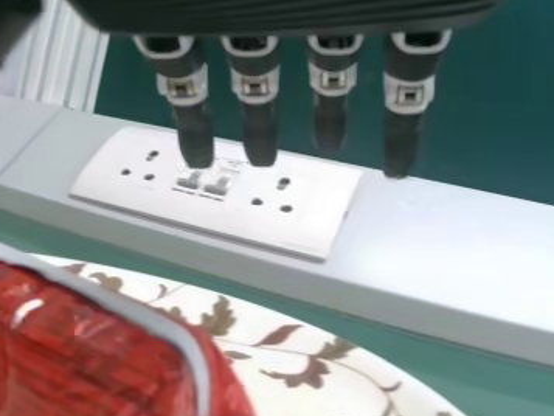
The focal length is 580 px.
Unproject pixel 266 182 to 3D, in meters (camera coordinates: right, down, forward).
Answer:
(-0.008, -0.019, 0.425)

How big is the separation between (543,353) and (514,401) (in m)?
0.068

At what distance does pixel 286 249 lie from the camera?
0.379 metres

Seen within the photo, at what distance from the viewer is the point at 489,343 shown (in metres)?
0.333

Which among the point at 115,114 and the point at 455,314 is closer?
the point at 455,314

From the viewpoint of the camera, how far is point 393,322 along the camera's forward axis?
13.94 inches

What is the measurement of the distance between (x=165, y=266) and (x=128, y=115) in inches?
7.48

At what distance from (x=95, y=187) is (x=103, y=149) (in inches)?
1.93

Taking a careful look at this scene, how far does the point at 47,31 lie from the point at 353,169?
0.345 m

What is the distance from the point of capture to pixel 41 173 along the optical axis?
0.458 metres

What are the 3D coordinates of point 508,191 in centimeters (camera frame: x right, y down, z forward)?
(17.3, -1.1, 41.9)

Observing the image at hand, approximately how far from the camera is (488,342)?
0.333 meters

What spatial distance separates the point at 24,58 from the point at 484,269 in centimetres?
48.4

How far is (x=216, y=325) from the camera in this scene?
27.5 centimetres

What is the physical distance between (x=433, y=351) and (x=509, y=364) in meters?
0.045

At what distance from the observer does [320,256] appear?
37.3 cm

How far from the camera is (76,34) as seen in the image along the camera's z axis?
21.22 inches

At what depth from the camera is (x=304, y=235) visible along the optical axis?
0.387m

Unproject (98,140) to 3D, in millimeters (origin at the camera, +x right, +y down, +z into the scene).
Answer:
(-154, -58, 490)
